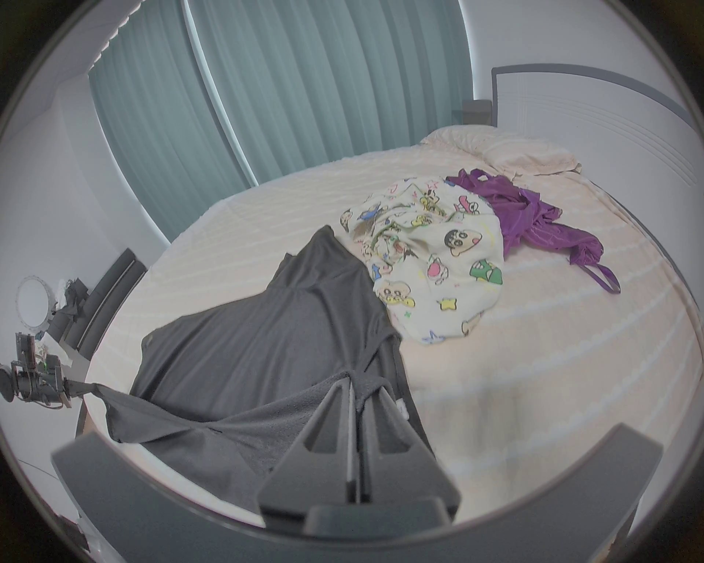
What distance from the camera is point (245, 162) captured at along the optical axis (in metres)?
1.262

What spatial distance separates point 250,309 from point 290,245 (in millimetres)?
186

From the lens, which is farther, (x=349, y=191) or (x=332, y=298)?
(x=349, y=191)

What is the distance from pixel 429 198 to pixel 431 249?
0.087 m

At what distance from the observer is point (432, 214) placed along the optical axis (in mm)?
263

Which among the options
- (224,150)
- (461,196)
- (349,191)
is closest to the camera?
(461,196)

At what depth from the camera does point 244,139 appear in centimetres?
112.6

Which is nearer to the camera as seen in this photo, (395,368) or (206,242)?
(395,368)

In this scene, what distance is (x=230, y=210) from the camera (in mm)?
891

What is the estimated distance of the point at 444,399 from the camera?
6.54 inches

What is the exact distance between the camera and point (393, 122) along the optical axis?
42.27 inches

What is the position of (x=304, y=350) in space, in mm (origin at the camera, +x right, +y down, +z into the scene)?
(-63, 91, 240)

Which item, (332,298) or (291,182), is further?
(291,182)

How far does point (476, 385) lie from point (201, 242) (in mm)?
965

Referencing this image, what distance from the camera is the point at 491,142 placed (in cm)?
47.9

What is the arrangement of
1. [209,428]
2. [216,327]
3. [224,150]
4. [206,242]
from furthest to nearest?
[224,150] > [206,242] > [216,327] > [209,428]

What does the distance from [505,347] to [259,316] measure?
0.357 meters

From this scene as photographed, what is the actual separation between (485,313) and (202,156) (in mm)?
2053

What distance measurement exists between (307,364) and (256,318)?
0.133 m

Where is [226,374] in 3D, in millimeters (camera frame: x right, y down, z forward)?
(-187, 137, 235)

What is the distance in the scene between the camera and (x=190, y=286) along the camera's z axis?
44.6 cm

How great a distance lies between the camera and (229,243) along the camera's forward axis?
1.837 feet

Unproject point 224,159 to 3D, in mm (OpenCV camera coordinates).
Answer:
(-1050, -1013, 1222)
